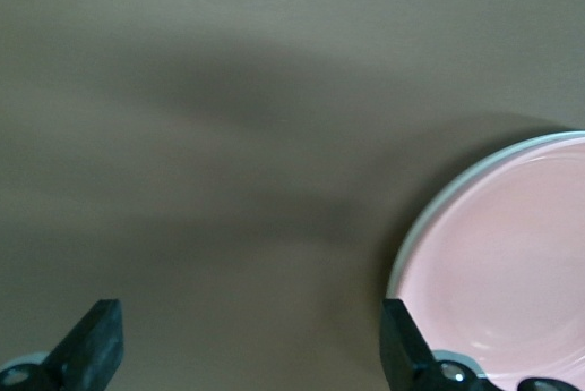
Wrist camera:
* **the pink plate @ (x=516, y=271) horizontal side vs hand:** Right.
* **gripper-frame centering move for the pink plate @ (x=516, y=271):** Right by 156 mm and down by 26 mm.
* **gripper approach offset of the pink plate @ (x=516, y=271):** 103 mm.
